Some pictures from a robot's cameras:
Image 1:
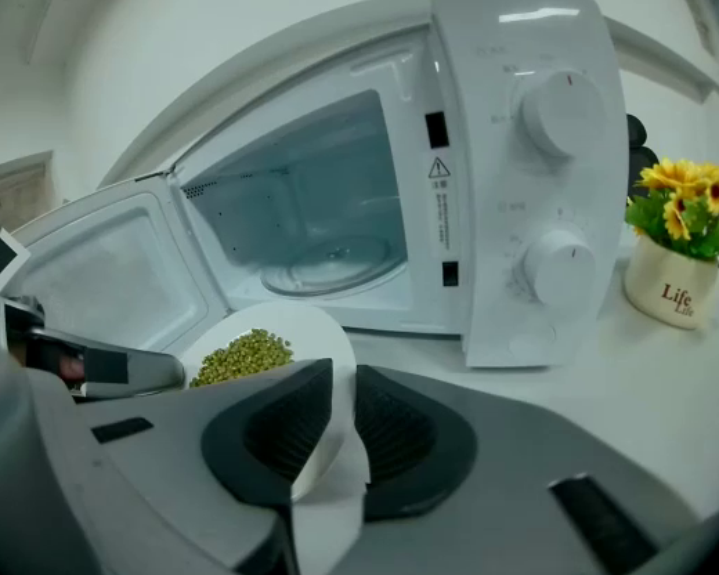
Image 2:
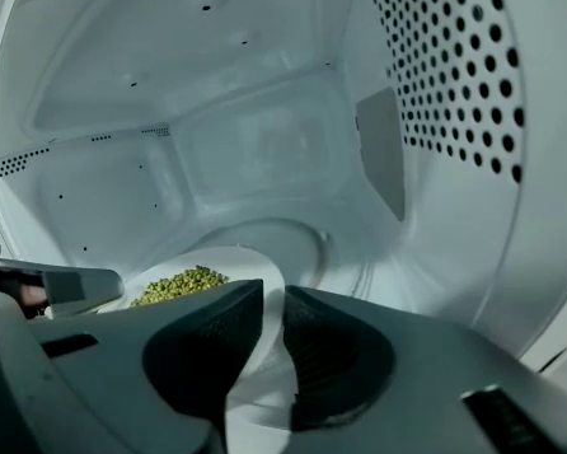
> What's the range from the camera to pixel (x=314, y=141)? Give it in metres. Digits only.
0.234
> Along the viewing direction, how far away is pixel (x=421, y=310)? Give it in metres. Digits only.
0.082
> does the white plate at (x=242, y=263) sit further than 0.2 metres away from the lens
No
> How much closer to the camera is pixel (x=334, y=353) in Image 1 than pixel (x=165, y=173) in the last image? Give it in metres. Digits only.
0.144
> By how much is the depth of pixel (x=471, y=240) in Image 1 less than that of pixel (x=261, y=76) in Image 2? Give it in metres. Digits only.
0.065
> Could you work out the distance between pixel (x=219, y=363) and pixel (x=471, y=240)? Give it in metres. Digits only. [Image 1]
0.198
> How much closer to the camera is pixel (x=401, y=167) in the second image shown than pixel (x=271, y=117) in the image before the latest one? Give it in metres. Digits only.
0.046
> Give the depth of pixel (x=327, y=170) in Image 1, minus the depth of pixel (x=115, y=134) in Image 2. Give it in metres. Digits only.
0.205
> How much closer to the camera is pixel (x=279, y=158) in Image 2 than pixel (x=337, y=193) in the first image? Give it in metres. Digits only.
0.145
